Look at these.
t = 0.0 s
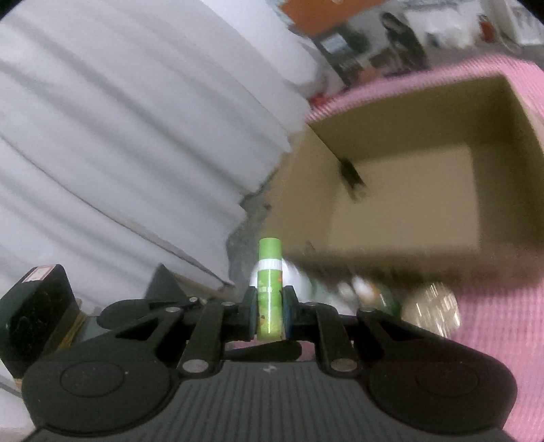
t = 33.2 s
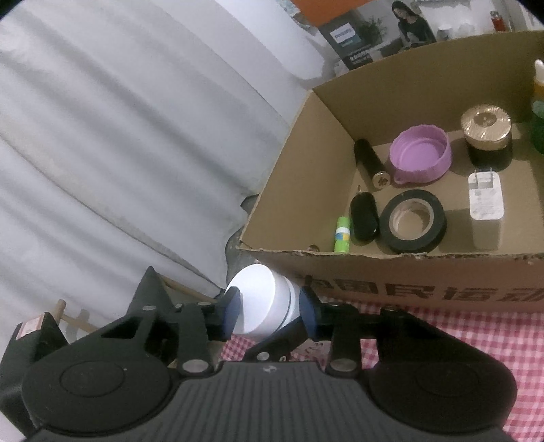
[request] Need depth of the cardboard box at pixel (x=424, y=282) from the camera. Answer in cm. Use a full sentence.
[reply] From the viewpoint of this photo, the cardboard box at pixel (x=424, y=282) is 11.5 cm away.
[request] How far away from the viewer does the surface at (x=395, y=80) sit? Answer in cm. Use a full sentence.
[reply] In this image, the depth of the surface at (x=395, y=80) is roughly 20.7 cm.
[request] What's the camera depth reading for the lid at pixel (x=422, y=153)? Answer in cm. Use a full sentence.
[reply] The image puts the lid at pixel (x=422, y=153) at a depth of 23.1 cm.
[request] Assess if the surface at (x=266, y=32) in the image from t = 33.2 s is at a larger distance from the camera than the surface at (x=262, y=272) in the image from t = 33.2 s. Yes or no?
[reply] yes
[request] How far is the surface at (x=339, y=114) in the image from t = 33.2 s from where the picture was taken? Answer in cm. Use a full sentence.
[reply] The image puts the surface at (x=339, y=114) in the image from t = 33.2 s at a depth of 27.9 cm.
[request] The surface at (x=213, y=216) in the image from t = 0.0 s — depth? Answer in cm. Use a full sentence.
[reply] The camera sees the surface at (x=213, y=216) in the image from t = 0.0 s at a depth of 131.8 cm.
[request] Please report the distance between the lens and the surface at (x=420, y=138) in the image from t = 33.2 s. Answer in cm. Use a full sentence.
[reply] The distance between the lens and the surface at (x=420, y=138) in the image from t = 33.2 s is 23.7 cm.
